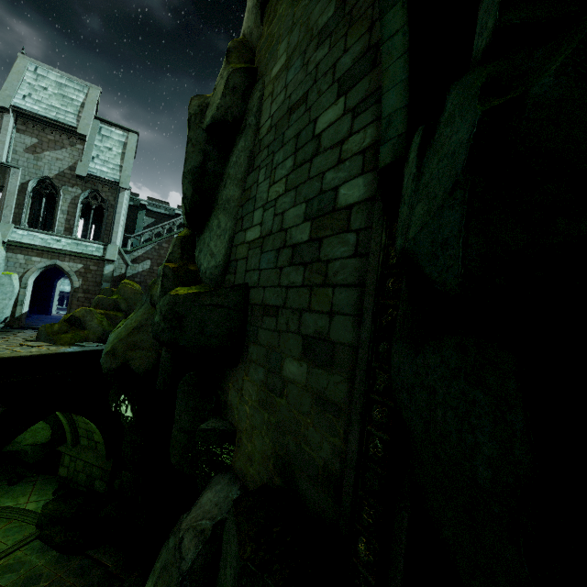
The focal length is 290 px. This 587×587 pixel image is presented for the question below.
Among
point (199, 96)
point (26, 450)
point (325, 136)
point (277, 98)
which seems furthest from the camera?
point (26, 450)

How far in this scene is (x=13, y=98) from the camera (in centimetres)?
2205

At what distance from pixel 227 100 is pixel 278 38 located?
2.38 m

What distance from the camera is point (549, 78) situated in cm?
162

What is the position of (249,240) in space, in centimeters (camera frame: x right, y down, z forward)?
(-125, -149, 827)

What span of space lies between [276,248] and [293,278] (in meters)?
1.20

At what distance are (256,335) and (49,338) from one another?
17.4 meters

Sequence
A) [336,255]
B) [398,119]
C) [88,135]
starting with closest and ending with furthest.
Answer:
[398,119] → [336,255] → [88,135]

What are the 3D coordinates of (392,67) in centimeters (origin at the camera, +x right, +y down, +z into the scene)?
(120, -274, 356)

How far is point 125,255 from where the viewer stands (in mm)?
25844

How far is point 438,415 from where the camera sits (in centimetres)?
231

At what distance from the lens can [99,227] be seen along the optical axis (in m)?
33.6

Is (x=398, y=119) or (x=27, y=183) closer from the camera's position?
(x=398, y=119)

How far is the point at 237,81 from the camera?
973 cm

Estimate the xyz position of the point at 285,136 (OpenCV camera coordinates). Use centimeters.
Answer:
(-19, -385, 719)

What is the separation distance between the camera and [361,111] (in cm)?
481

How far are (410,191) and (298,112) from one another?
18.0 feet

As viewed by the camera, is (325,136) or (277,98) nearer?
(325,136)

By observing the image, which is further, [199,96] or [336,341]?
[199,96]

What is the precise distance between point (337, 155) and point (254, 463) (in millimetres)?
6317

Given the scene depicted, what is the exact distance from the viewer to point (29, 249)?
22047 mm

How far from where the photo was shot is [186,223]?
39.7 feet

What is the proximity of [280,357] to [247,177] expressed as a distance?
19.7 ft
